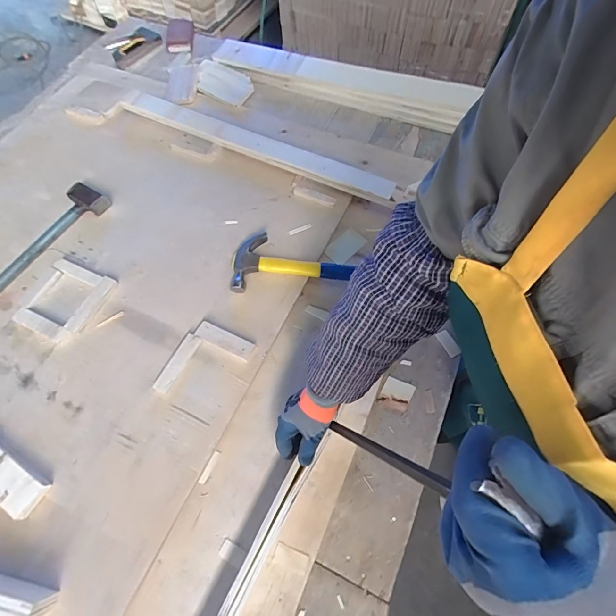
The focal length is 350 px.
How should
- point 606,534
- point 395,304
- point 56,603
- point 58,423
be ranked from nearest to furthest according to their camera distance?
1. point 606,534
2. point 395,304
3. point 56,603
4. point 58,423

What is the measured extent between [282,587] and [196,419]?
10.92 inches

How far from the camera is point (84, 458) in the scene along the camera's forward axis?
0.55 m

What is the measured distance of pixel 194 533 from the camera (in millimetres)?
531

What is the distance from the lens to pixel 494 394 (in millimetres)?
254

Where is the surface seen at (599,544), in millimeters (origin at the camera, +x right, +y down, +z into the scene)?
(140, 114, 167)

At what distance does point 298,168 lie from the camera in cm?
78.5

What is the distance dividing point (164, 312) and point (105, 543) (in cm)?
36.9

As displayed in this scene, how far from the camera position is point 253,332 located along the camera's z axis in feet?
2.11

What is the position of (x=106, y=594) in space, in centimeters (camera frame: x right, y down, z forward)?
(-27.8, 39.4, 47.8)

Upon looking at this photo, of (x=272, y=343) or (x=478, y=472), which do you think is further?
(x=272, y=343)

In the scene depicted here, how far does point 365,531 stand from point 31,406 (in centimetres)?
59.2

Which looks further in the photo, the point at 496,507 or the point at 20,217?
the point at 20,217

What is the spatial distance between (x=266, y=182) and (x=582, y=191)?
2.270 ft

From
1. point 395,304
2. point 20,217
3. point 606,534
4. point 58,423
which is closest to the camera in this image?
point 606,534

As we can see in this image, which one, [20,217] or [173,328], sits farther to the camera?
[20,217]

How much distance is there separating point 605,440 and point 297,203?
2.226 feet

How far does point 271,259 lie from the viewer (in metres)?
0.69

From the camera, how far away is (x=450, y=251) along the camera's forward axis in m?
0.29

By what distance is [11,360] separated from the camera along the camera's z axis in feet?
2.04

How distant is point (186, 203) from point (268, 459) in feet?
1.83

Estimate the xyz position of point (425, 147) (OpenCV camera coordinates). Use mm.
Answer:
(297, -404, 875)

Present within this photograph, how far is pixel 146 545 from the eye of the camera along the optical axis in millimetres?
508
